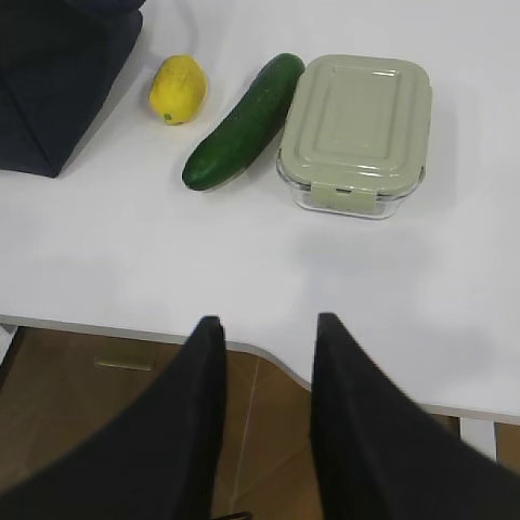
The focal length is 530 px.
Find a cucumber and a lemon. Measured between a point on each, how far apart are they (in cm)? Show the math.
Cucumber: at (242, 135), depth: about 42.3 cm
Lemon: at (179, 86), depth: about 45.8 cm
Gap across the image: about 7.4 cm
Depth gap = 45.8 - 42.3 = 3.5 cm
Distance = sqrt(gap across the image^2 + depth gap^2) = sqrt(7.4^2 + 3.5^2) = 8.2 cm
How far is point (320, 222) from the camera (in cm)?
41.3
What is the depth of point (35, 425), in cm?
111.9
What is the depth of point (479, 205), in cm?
41.2
